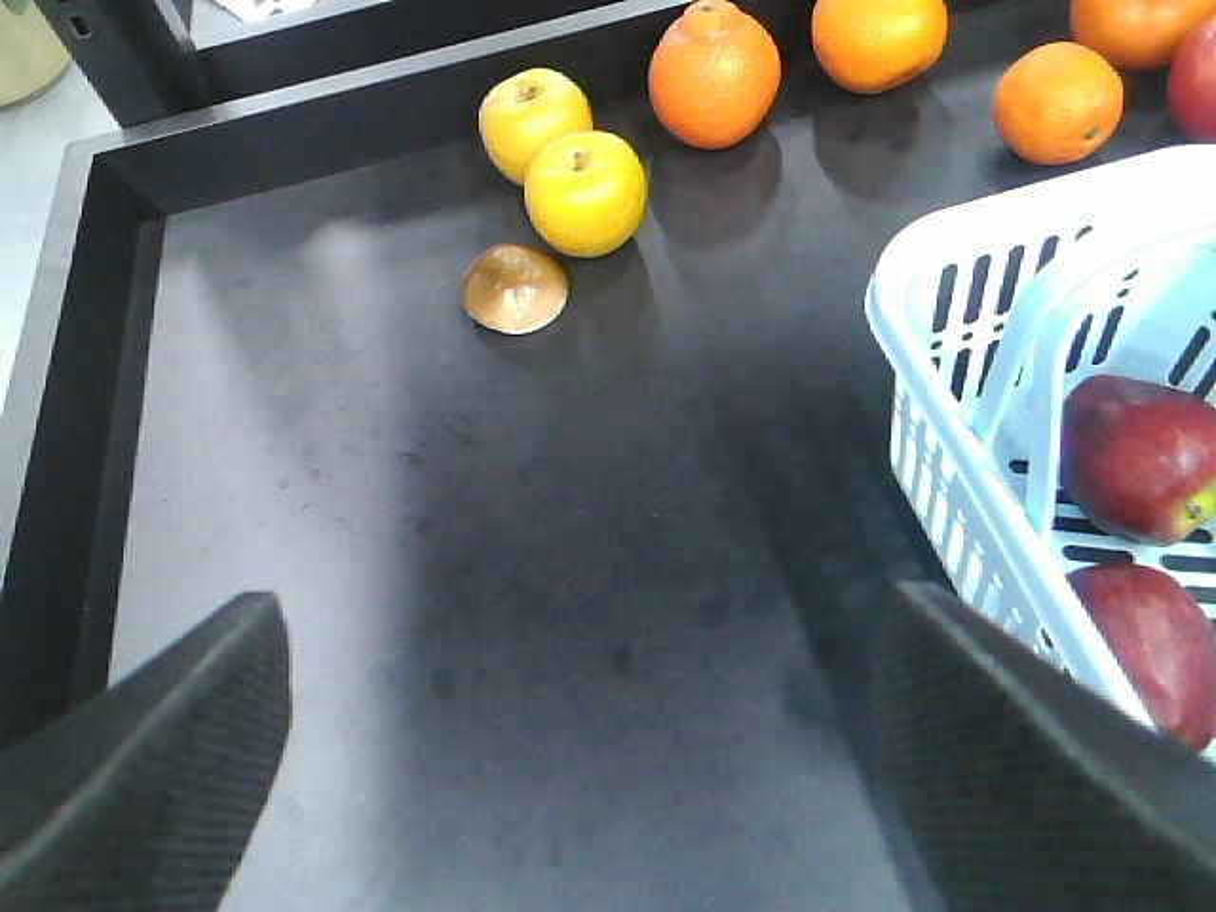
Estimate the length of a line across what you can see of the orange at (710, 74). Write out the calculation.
True size ≈ 8.8 cm
Edges: (661, 40), (766, 113)
Size in the image = √((766 − 661)² + (113 − 40)²) = 128 px
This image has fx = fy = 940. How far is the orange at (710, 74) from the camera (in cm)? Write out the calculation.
Depth = focal length × true size ÷ size in the image = 940 × 8.8 ÷ 128 = 64.6 cm
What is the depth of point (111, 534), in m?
0.568
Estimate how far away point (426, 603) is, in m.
0.511
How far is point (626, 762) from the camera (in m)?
0.447
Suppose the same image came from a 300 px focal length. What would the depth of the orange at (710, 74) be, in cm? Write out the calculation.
Depth = focal length × true size ÷ size in the image = 300 × 8.8 ÷ 128 = 20.6 cm
